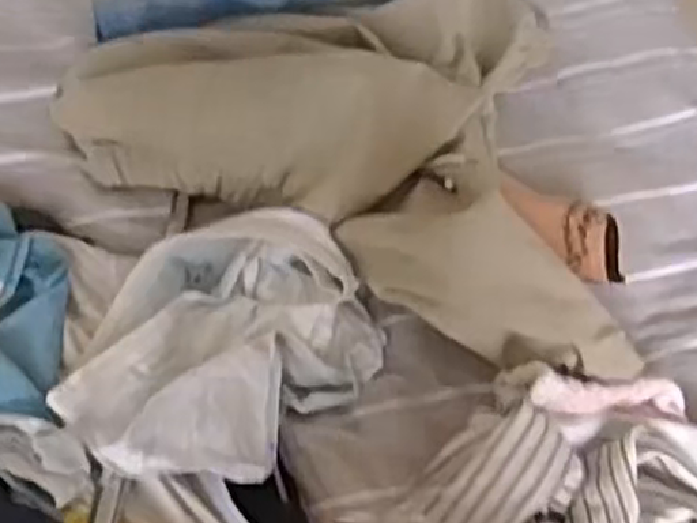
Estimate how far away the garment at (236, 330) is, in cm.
76.9
